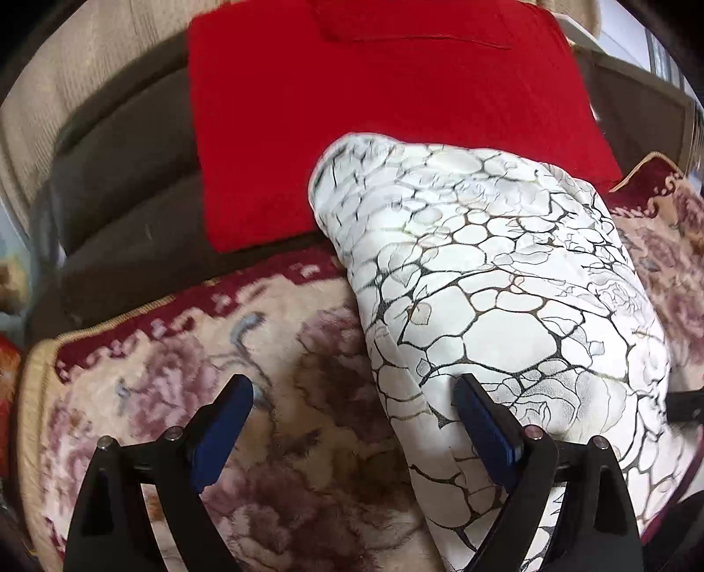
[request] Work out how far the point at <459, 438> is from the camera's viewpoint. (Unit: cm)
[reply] The depth is 10.2 cm.
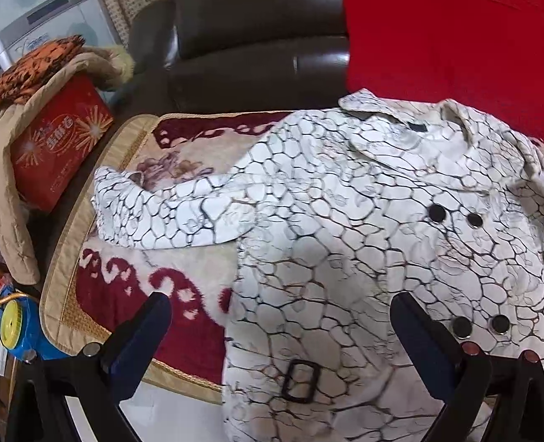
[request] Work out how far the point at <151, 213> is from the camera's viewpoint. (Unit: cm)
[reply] The depth is 33.9 cm.
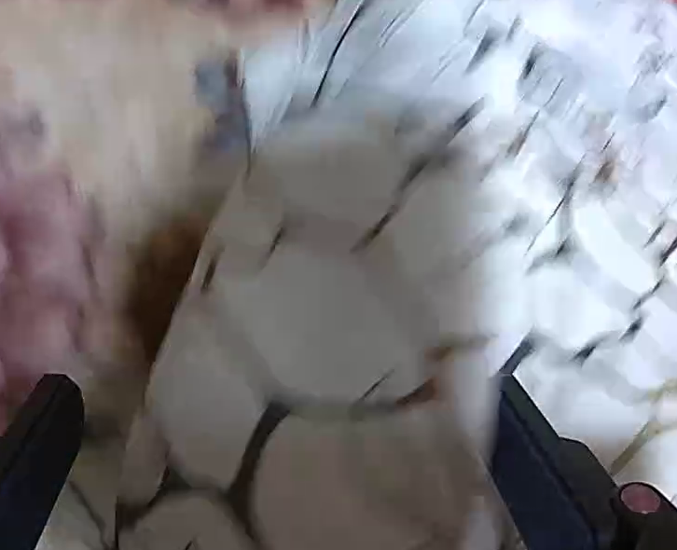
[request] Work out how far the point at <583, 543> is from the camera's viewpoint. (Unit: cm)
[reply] The depth is 7.3 cm.
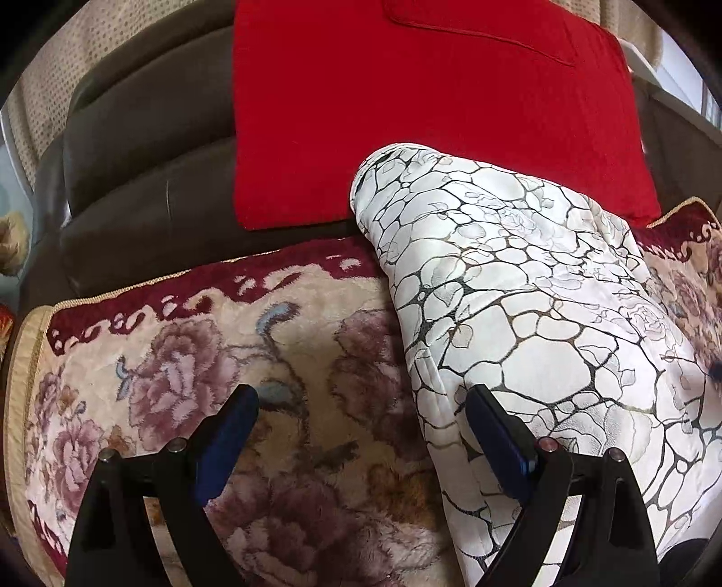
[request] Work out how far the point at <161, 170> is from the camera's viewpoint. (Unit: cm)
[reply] The depth is 32.3 cm.
